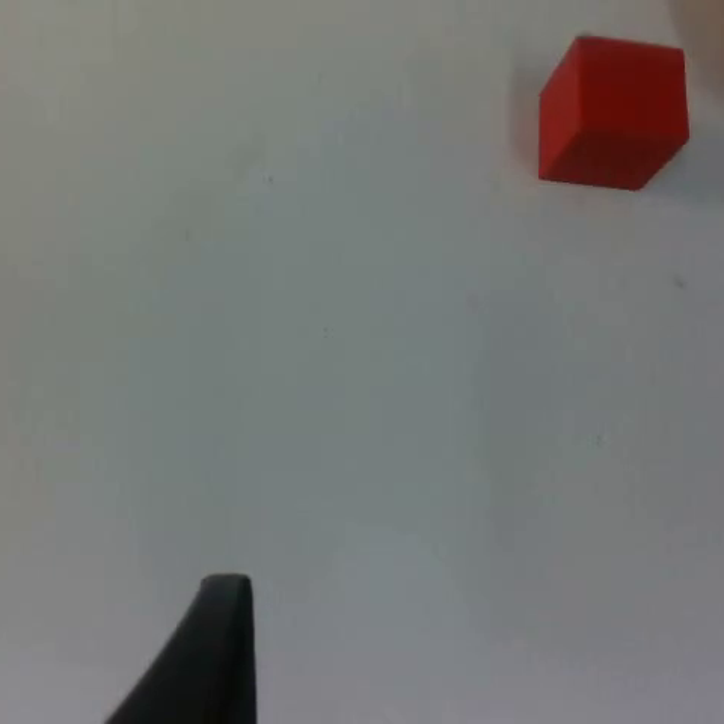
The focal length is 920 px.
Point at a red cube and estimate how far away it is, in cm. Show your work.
Position in the image: (613, 113)
Opposite edges: (539, 105), (689, 122)
Span in pixels = sqrt((689 - 539)^2 + (122 - 105)^2) = 151 px
True span: about 7.1 cm
Distance = focal length * true span / span in pixels = 920 * 7.1 / 151 = 43.3 cm
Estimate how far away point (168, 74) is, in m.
0.451
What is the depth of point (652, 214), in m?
0.453
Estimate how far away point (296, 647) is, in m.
0.372
